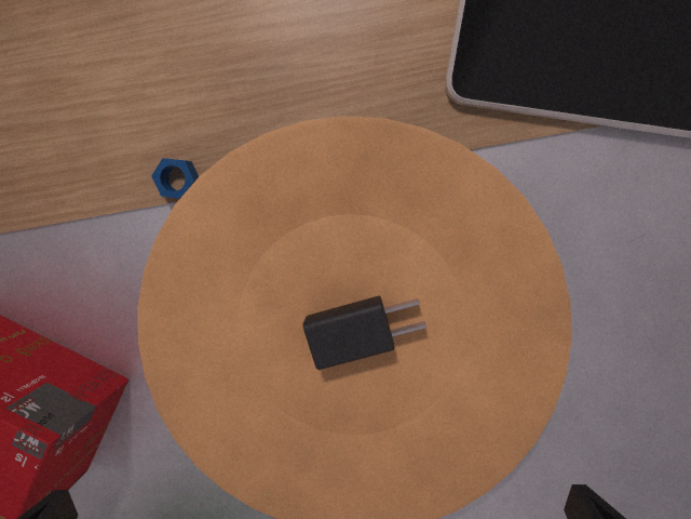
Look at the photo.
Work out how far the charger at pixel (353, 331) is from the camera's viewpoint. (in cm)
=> 22.5
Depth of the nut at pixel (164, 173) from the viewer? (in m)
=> 0.233
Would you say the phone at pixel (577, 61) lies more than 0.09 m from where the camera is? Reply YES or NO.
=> YES
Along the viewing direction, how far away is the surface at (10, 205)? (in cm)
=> 24.6
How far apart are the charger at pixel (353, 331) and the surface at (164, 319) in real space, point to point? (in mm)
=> 97
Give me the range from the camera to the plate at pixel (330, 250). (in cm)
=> 23.7
